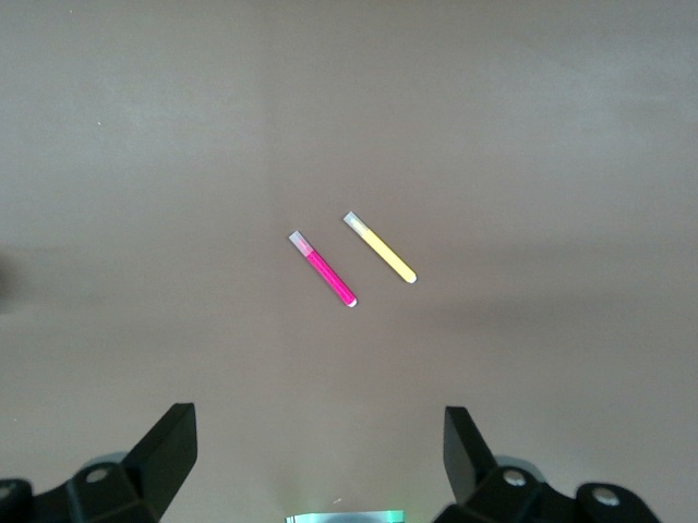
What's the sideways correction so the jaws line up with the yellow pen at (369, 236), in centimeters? 3.9 centimetres to the right
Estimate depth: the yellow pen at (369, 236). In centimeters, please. 57.6 centimetres
